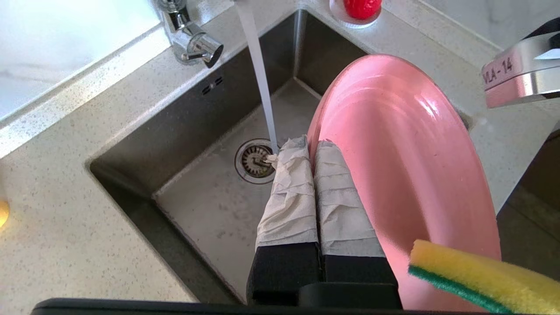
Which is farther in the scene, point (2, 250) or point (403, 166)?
point (2, 250)

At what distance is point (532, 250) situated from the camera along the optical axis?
1.213 metres

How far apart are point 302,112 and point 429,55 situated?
0.952 ft

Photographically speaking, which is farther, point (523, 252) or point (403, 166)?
point (523, 252)

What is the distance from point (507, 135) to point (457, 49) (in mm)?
182

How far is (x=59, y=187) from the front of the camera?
390mm

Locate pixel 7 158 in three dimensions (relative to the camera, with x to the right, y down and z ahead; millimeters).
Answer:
(-391, 1, 401)

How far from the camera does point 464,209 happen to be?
20.1cm

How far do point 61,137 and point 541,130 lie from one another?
772mm

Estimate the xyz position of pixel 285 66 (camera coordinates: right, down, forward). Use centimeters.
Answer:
(1.2, -21.6, 66.1)

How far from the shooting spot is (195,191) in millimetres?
588

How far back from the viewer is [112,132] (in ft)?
1.408

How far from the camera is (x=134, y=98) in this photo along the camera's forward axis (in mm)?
455

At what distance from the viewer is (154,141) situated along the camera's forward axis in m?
0.492

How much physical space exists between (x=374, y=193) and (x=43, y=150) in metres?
0.467

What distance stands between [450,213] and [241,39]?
1.524ft

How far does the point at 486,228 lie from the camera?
0.637ft

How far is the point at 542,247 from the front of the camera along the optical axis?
47.95 inches

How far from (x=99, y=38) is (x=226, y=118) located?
0.267 meters

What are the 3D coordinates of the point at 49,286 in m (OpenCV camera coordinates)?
(-0.284, 0.158, 0.342)

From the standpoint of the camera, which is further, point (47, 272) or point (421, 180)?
point (47, 272)

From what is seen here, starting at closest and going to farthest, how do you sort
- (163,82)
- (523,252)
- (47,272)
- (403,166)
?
(403,166)
(47,272)
(163,82)
(523,252)

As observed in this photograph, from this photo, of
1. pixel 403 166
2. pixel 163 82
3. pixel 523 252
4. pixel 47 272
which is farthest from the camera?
pixel 523 252
